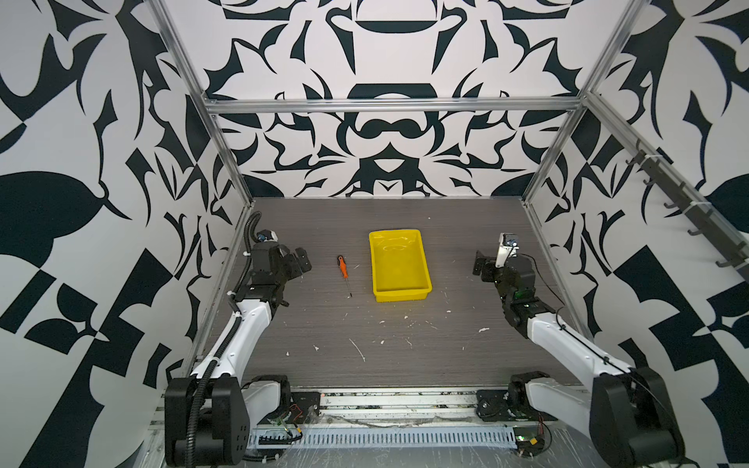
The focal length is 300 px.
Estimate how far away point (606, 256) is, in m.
0.86
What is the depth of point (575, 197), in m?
1.00
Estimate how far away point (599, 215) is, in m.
0.89
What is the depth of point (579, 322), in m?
0.95
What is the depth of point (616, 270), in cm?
82.0
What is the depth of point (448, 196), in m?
1.28
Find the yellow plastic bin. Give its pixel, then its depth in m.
(400, 268), 1.025 m
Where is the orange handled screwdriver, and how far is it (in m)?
(344, 270), 1.003 m
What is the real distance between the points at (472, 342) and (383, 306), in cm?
28.2
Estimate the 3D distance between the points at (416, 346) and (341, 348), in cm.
21.8
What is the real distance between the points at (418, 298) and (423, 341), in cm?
13.2
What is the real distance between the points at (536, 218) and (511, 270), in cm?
69.4
